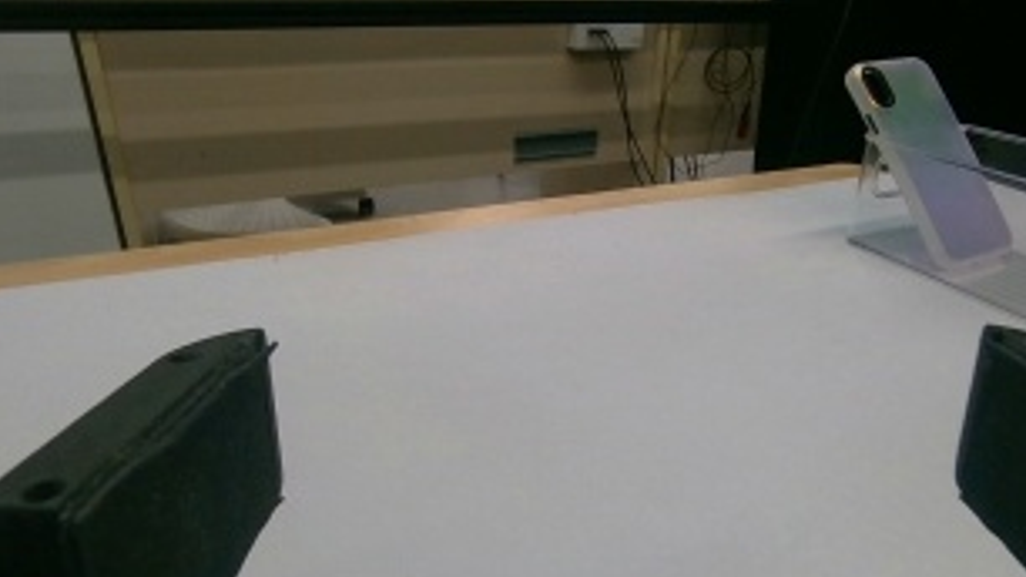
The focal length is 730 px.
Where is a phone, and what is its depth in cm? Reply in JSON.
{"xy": [903, 105], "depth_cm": 46.8}
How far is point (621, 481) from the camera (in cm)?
26.5
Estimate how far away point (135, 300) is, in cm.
38.0
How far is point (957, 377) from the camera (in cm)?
33.9
